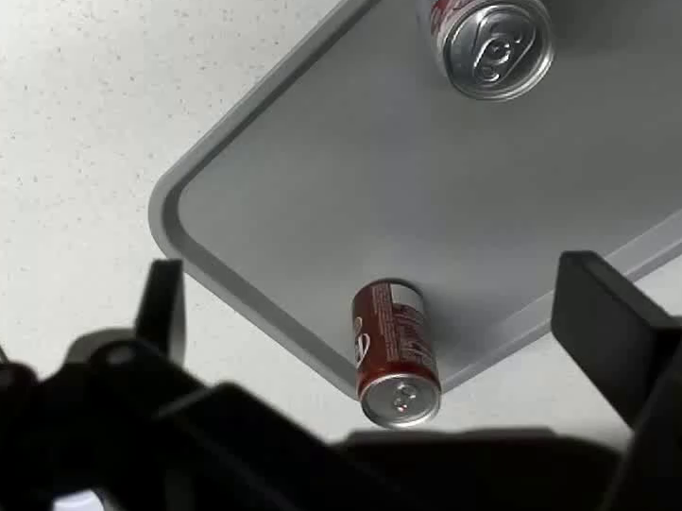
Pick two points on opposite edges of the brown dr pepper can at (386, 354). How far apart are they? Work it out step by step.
True size ~ 5.6 cm
Edges: (356, 360), (430, 346)
Apparent size = sqrt((430 - 356)**2 + (360 - 346)**2) = 75 px
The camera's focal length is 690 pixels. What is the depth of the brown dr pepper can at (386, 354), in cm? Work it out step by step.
Depth = focal length * true size / apparent size = 690 * 5.6 / 75 = 51.5 cm
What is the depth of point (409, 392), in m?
0.494
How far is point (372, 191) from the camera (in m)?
0.505
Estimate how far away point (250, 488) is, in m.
0.081
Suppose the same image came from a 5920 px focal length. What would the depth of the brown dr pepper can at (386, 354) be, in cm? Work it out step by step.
Depth = focal length * true size / apparent size = 5920 * 5.6 / 75 = 442.0 cm
